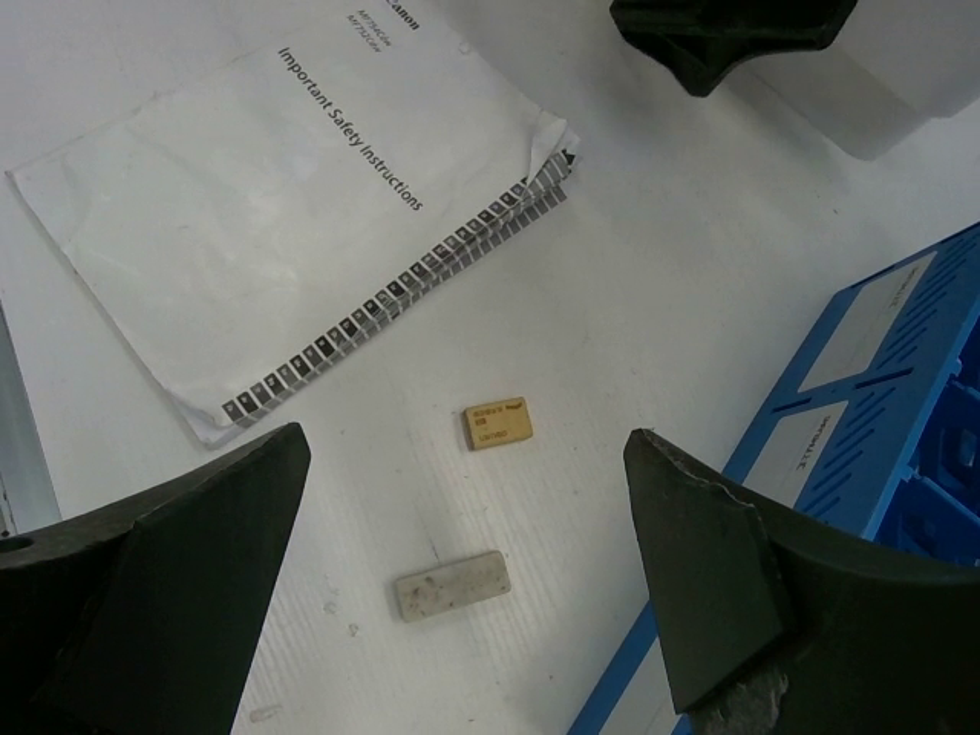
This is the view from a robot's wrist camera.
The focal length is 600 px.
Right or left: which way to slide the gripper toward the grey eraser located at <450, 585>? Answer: For the grey eraser located at <450, 585>, it's left.
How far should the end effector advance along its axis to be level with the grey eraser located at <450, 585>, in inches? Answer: 0.9in or so.
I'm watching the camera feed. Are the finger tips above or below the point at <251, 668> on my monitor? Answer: In the image, the finger tips are above the point at <251, 668>.
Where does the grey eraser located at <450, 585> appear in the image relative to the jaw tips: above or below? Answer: The grey eraser located at <450, 585> appears below the jaw tips in the image.
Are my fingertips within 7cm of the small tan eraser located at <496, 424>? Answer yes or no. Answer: No
